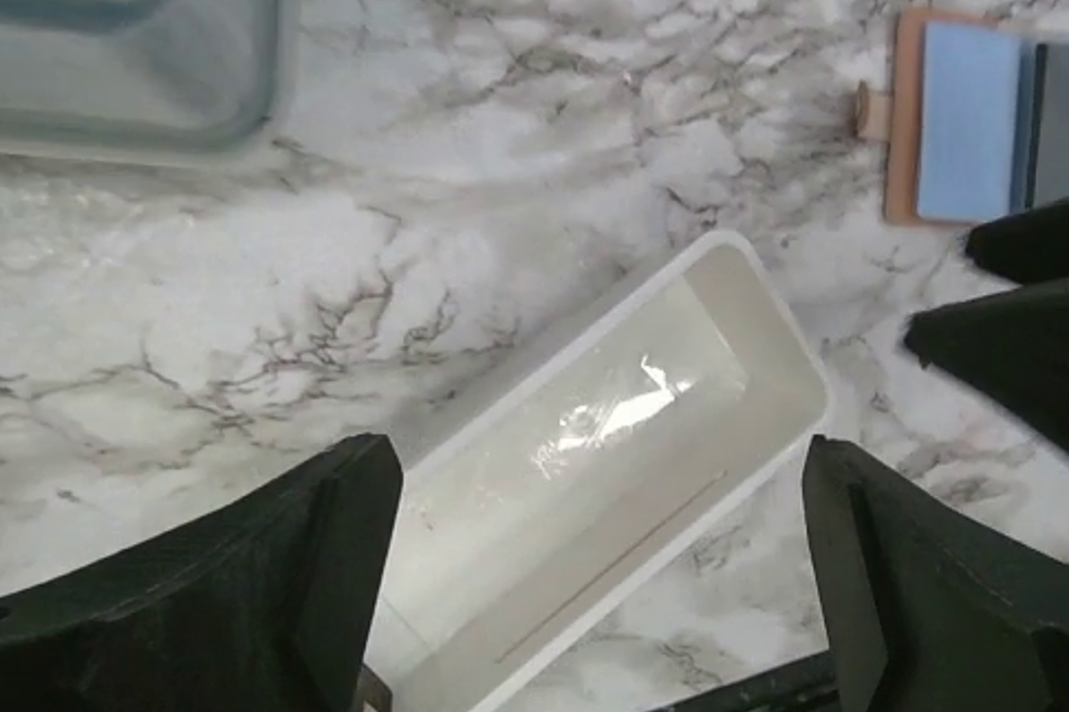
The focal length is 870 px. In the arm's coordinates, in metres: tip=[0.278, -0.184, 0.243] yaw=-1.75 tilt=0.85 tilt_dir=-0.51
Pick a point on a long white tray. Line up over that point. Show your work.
Long white tray: at (774, 327)
Where the gripper would land: (433, 348)
Gap right in the image ≈ 0.137 m
Gap up in the image ≈ 0.008 m
Image right, in the arm's axes = (cos(yaw), sin(yaw)) = (cos(-1.75), sin(-1.75)) = (-0.178, -0.984)
Image up, in the arm's axes = (-sin(yaw), cos(yaw)) = (0.984, -0.178)
Move = gap right * image right + gap up * image up = 0.137 * (-0.178, -0.984) + 0.008 * (0.984, -0.178) = (-0.017, -0.136) m
Goal = tip + move = (0.278, -0.184) + (-0.017, -0.136) = (0.261, -0.320) m
Distance to move = sqrt((-0.017)^2 + (-0.136)^2) = 0.137 m
Lined up to begin with (within 0.02 m)? 0.137 >= 0.02, so no
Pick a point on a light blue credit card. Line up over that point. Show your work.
Light blue credit card: at (966, 120)
Where the gripper would land: (433, 348)
Gap right in the image ≈ 0.258 m
Gap up in the image ≈ 0.108 m
Image right, in the arm's axes = (cos(yaw), sin(yaw)) = (cos(-1.75), sin(-1.75)) = (-0.178, -0.984)
Image up, in the arm's axes = (-sin(yaw), cos(yaw)) = (0.984, -0.178)
Move = gap right * image right + gap up * image up = 0.258 * (-0.178, -0.984) + 0.108 * (0.984, -0.178) = (0.060, -0.273) m
Goal = tip + move = (0.278, -0.184) + (0.060, -0.273) = (0.338, -0.457) m
Distance to move = sqrt(0.060^2 + (-0.273)^2) = 0.280 m
Lined up to begin with (within 0.02 m)? 0.280 >= 0.02, so no
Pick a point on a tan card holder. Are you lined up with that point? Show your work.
Tan card holder: at (898, 139)
Where the gripper would land: (433, 348)
Gap right in the image ≈ 0.221 m
Gap up in the image ≈ 0.096 m
Image right, in the arm's axes = (cos(yaw), sin(yaw)) = (cos(-1.75), sin(-1.75)) = (-0.178, -0.984)
Image up, in the arm's axes = (-sin(yaw), cos(yaw)) = (0.984, -0.178)
Move = gap right * image right + gap up * image up = 0.221 * (-0.178, -0.984) + 0.096 * (0.984, -0.178) = (0.055, -0.235) m
Goal = tip + move = (0.278, -0.184) + (0.055, -0.235) = (0.333, -0.419) m
Distance to move = sqrt(0.055^2 + (-0.235)^2) = 0.241 m
Lined up (within 0.02 m)? 0.241 >= 0.02, so no
